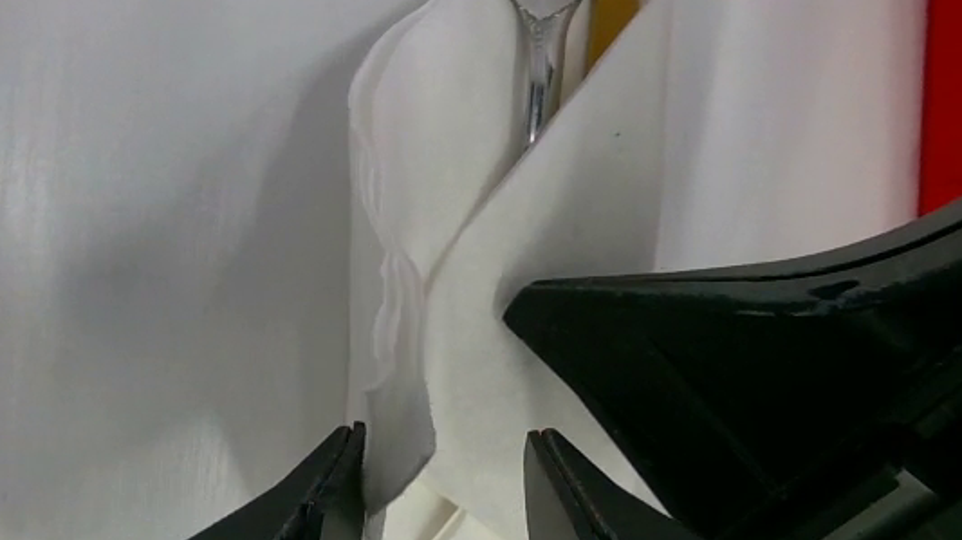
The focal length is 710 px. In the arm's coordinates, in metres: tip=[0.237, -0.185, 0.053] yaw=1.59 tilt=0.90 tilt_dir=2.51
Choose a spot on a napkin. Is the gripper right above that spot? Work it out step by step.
Napkin: at (740, 129)
Going straight down, the gripper lands at: (354, 414)
Error right in the image ≈ 0.160 m
Error up in the image ≈ 0.081 m
Image right, in the arm's axes = (cos(yaw), sin(yaw)) = (cos(1.59), sin(1.59)) = (-0.019, 1.000)
Image up, in the arm's axes = (-sin(yaw), cos(yaw)) = (-1.000, -0.019)
Move = error right × image right + error up × image up = 0.160 × (-0.019, 1.000) + 0.081 × (-1.000, -0.019) = (-0.084, 0.158) m
Target = tip + move = (0.237, -0.185) + (-0.084, 0.158) = (0.153, -0.027) m
Distance to move = √((-0.084)² + 0.158²) = 0.179 m
Lined up (within 0.02 m)? 0.179 ≥ 0.02, so no
